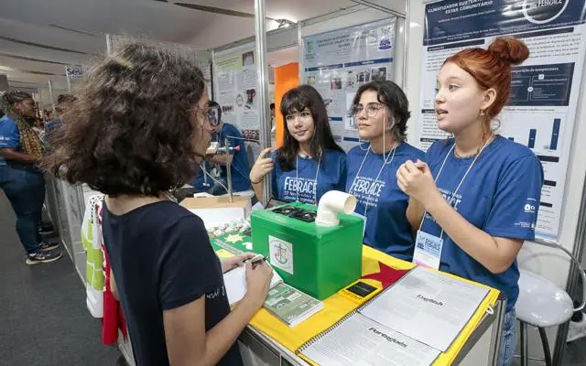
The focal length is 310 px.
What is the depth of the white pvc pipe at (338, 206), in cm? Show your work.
Edge pixels: (317, 207), (355, 207)
Physical size ≈ 10.3 cm
Size in pixels = 355 - 317 = 38 px
Depth = focal length · physical size / size in pixels = 310 · 10.3 / 38 = 84.0 cm
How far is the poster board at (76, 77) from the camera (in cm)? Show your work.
Edge pixels: (74, 65), (74, 93)
Physical size ≈ 29.1 cm
Size in pixels = 93 - 65 = 28 px
Depth = focal length · physical size / size in pixels = 310 · 29.1 / 28 = 322.2 cm
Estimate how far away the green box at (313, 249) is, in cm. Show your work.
Edge pixels: (252, 250), (362, 250)
Physical size ≈ 30.4 cm
Size in pixels = 362 - 252 = 110 px
Depth = focal length · physical size / size in pixels = 310 · 30.4 / 110 = 85.7 cm
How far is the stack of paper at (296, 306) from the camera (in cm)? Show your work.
Edge pixels: (270, 288), (318, 311)
Physical size ≈ 13.6 cm
Size in pixels = √((318 - 270)² + (311 - 288)²) = 53 px
Depth = focal length · physical size / size in pixels = 310 · 13.6 / 53 = 79.5 cm
